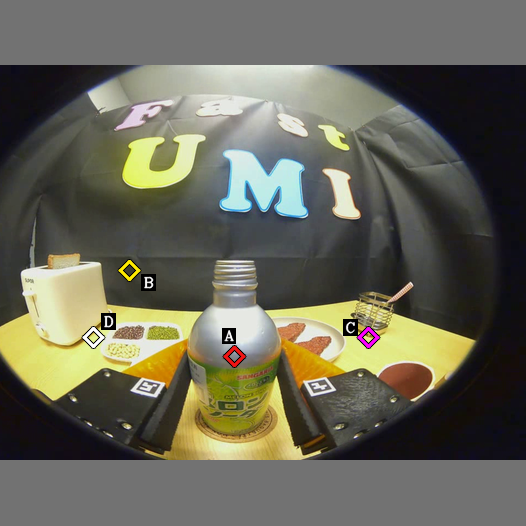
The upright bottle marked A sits 0.085 m from the camera.
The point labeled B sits 0.441 m from the camera.
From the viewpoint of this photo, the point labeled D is 0.205 m away.
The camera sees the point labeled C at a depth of 0.334 m.
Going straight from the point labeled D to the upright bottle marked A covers 0.363 m.
